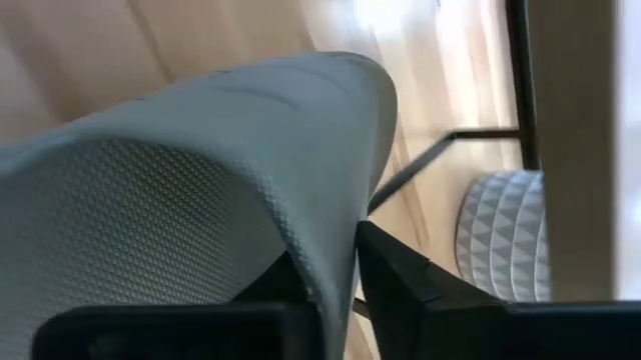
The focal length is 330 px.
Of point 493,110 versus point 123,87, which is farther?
point 493,110

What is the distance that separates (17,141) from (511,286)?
0.345m

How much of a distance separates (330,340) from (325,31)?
174mm

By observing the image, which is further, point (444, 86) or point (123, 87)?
point (444, 86)

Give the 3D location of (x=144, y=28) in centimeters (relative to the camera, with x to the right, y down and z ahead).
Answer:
(-7.1, -6.2, 13.1)

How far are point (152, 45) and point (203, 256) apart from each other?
90 millimetres

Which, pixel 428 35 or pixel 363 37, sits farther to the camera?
pixel 428 35

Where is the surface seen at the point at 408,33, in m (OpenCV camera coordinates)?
(0.066, -0.110, 0.241)

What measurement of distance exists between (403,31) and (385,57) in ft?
0.098

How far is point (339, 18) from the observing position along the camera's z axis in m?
0.197

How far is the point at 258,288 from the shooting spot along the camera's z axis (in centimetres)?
6.3

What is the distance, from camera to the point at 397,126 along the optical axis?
242 mm

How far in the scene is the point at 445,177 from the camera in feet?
0.961

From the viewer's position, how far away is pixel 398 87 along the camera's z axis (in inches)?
9.39

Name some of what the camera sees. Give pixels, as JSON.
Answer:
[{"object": "pale grey slide", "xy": [336, 251]}]

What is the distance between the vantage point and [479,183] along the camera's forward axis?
32.2 cm

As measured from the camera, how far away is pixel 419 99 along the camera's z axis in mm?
256

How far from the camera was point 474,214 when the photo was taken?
305mm
